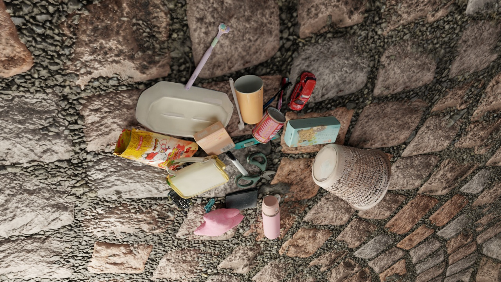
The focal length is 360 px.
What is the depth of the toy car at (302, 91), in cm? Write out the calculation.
Opposite edges: (309, 72), (294, 110)
Physical size ≈ 11.9 cm
Size in the image = √((309 - 294)² + (110 - 72)²) = 41 px
Distance = focal length × physical size / size in the image = 360 × 11.9 / 41 = 104.5 cm
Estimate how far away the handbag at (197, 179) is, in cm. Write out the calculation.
Opposite edges: (166, 177), (228, 177)
Physical size ≈ 18.4 cm
Size in the image = 228 - 166 = 62 px
Distance = focal length × physical size / size in the image = 360 × 18.4 / 62 = 106.8 cm
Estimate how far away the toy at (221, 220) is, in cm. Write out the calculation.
Opposite edges: (194, 232), (239, 212)
Physical size ≈ 17.7 cm
Size in the image = √((239 - 194)² + (232 - 212)²) = 49 px
Distance = focal length × physical size / size in the image = 360 × 17.7 / 49 = 130.0 cm
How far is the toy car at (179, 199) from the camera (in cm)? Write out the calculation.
Opposite edges: (167, 194), (190, 206)
Physical size ≈ 8.2 cm
Size in the image = √((190 - 167)² + (206 - 194)²) = 26 px
Distance = focal length × physical size / size in the image = 360 × 8.2 / 26 = 113.5 cm
